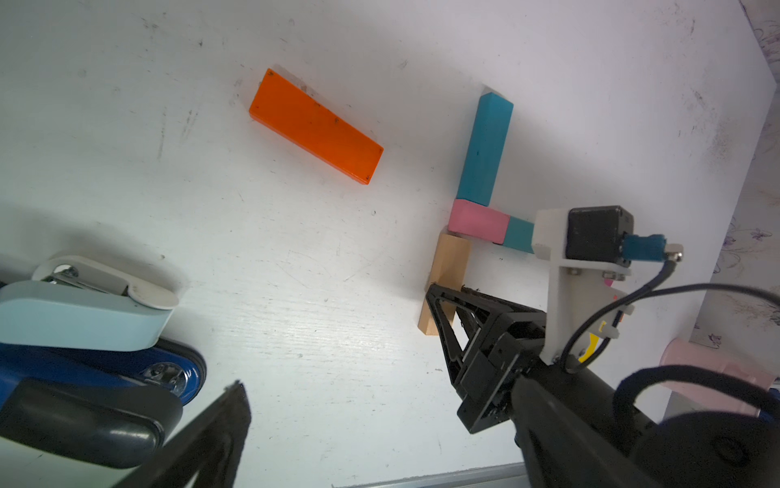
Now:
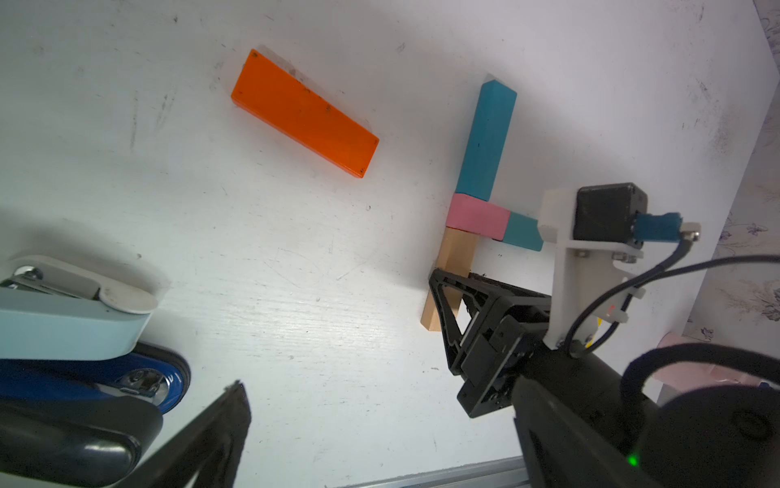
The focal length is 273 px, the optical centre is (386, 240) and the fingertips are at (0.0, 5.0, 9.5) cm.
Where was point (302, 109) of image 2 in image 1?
[313, 121]
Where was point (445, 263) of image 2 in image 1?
[438, 277]
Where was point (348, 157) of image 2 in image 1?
[355, 166]
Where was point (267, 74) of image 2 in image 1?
[281, 90]
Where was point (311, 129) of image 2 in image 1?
[321, 140]
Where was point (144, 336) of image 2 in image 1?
[165, 332]
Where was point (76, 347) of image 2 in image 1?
[108, 338]
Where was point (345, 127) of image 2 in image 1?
[352, 138]
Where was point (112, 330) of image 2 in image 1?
[139, 323]
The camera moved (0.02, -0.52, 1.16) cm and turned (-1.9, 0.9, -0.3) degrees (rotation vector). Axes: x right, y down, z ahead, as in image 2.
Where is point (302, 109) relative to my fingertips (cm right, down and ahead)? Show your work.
Match in image 1: (313, 121)
Lens distortion: small
Corrected for the turn = (313, 121) rotated by (1.9, -0.9, 0.3) degrees = (308, 109)
Disparity in x = 308 - 302 = 6 px, too small to triangulate
Estimated depth ~ 17.0 cm
Right of the camera ~ -5.2 cm
Down from the camera ~ -7.7 cm
Offset = (right, down, depth) - fingertips = (-5.2, -7.7, 17.0) - (0.0, 5.0, 9.5) = (-5.2, -12.7, 7.5) cm
If I closed now, would that point be between the fingertips? no
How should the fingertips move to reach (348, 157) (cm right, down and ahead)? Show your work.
Match in image 1: (355, 166)
Lens distortion: small
Corrected for the turn = (355, 166) rotated by (1.9, -0.9, 0.3) degrees = (351, 156)
Disparity in x = 351 - 348 = 3 px, too small to triangulate
Estimated depth ~ 18.8 cm
Right of the camera ~ -2.6 cm
Down from the camera ~ -5.3 cm
Offset = (right, down, depth) - fingertips = (-2.6, -5.3, 18.8) - (0.0, 5.0, 9.5) = (-2.6, -10.3, 9.3) cm
If I closed now, would that point be between the fingertips? no
